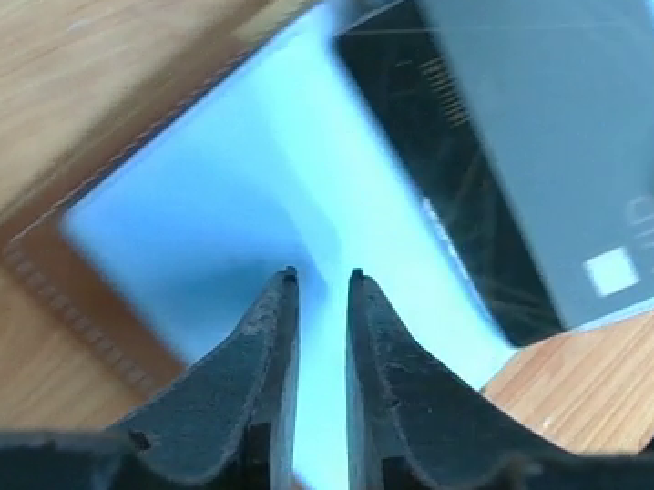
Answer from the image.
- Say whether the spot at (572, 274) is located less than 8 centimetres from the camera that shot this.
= no
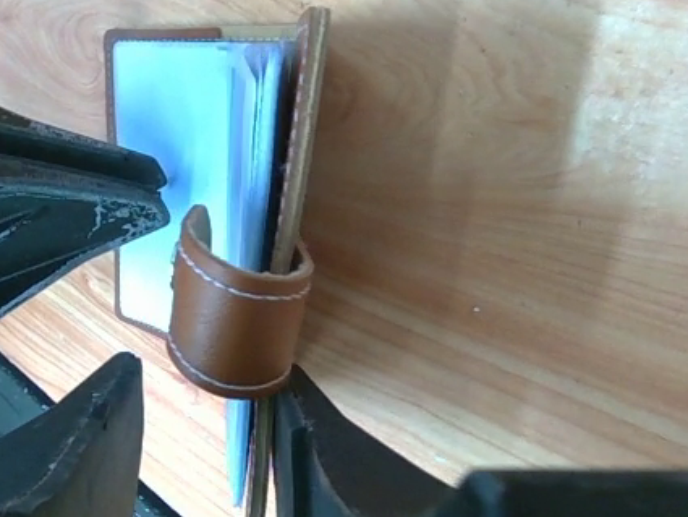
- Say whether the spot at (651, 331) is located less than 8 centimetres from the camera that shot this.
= no
